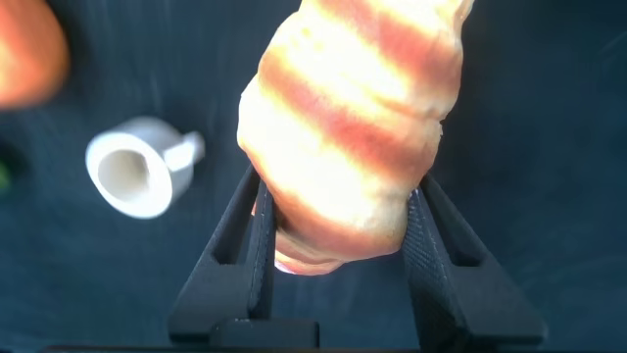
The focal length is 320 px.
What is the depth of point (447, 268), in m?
0.07
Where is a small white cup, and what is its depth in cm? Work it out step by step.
Position in the image: (140, 195)
Edges: (124, 213), (156, 118)
Size in the image = √((156 − 124)² + (213 − 118)²) = 100 px
True size ≈ 6.9 cm
Depth = focal length × true size / size in the image = 320 × 6.9 / 100 = 22.1 cm
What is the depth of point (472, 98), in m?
0.19
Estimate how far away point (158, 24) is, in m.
0.19
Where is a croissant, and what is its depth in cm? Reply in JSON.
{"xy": [349, 96], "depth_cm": 8.0}
